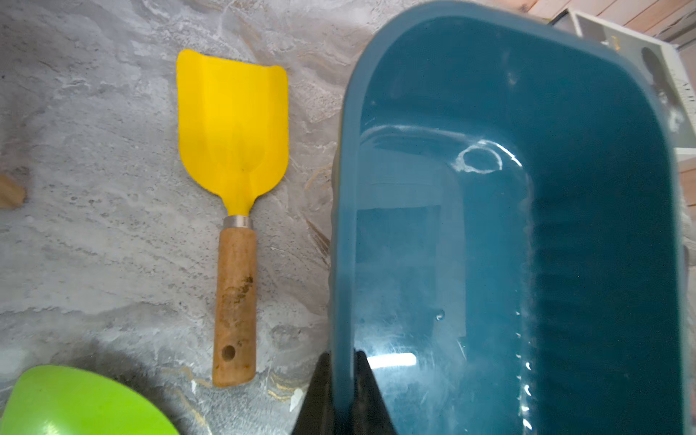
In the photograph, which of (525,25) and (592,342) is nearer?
(525,25)

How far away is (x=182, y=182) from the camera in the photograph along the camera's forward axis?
0.528 ft

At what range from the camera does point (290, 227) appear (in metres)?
0.178

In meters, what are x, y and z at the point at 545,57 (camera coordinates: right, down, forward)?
(0.083, -0.063, 0.100)

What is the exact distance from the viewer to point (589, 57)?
3.82 inches

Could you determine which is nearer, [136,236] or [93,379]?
[93,379]

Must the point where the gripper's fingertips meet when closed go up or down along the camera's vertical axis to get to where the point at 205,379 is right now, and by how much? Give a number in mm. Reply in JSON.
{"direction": "down", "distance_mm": 38}

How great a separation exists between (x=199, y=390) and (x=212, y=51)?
21.7cm

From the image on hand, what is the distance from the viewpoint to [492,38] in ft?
0.304

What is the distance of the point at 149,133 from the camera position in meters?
0.159

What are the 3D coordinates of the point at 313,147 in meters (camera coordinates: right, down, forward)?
(-0.022, -0.056, 0.195)

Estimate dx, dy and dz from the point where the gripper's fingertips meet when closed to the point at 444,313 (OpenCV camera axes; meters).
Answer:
(0.060, 0.000, 0.047)

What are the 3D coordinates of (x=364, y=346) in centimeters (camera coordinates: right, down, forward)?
(1.2, 6.3, 13.3)

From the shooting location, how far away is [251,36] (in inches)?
7.64

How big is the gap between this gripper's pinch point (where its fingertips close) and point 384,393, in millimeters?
59

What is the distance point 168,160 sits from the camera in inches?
6.31

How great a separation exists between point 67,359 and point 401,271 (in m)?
0.184

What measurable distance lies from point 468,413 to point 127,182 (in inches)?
9.63

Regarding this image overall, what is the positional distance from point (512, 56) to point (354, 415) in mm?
135

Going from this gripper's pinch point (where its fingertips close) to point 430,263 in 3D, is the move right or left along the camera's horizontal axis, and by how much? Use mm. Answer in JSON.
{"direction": "right", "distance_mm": 52}

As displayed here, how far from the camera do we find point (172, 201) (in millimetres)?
157

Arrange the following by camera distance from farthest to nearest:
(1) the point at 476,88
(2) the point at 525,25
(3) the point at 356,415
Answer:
(1) the point at 476,88 > (2) the point at 525,25 > (3) the point at 356,415

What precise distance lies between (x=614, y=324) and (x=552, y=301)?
0.026 m

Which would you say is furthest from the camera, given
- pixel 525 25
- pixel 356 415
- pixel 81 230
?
pixel 81 230

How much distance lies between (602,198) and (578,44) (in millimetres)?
72

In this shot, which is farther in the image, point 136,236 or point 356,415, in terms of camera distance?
point 136,236

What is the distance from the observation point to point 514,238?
0.502 feet
